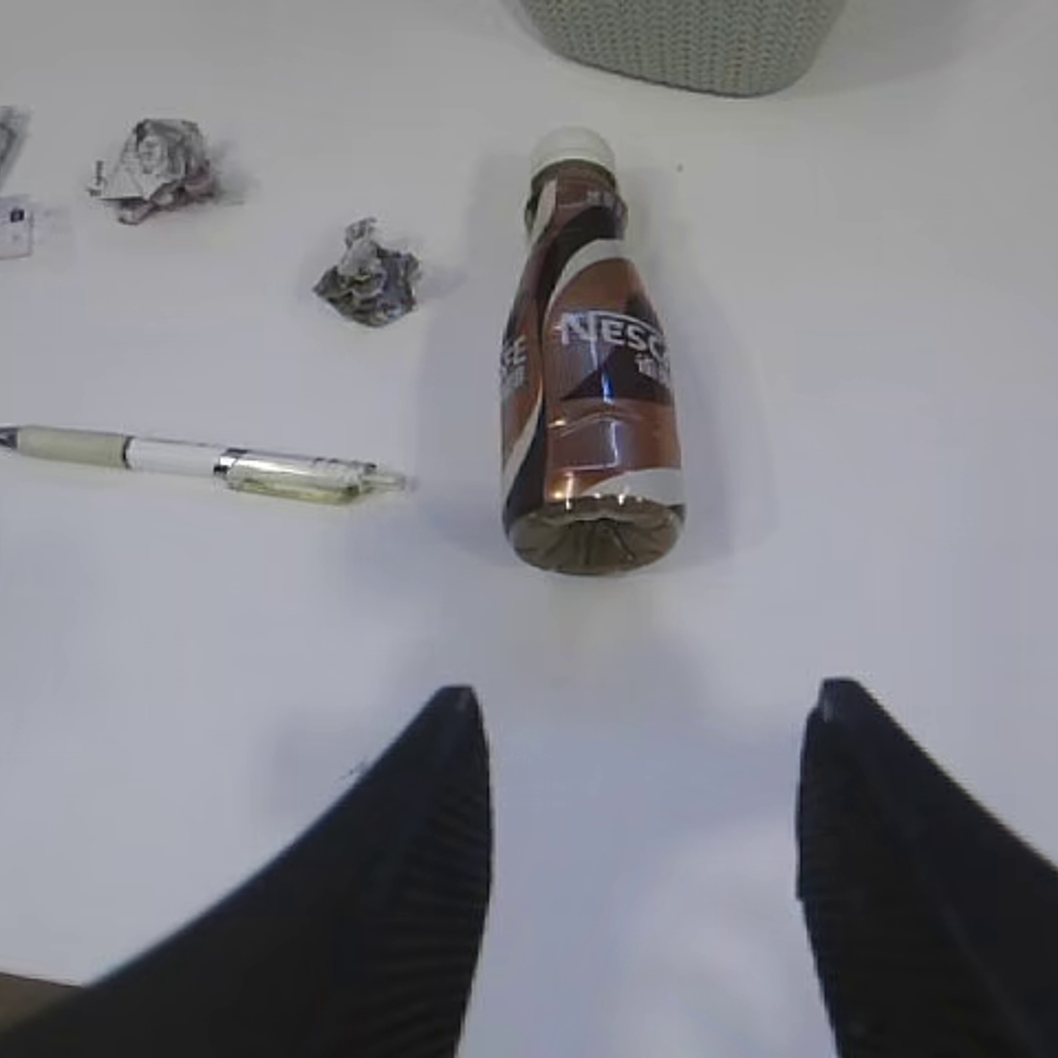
If you push the woven basket at (706, 45) toward the centre of the photo, on which side of it are you, right or left? Answer: Right.
With pixel x increasing to the right, is the woven basket at (706, 45)'s x-coordinate minus the image centre's x negative or positive? Answer: Positive.
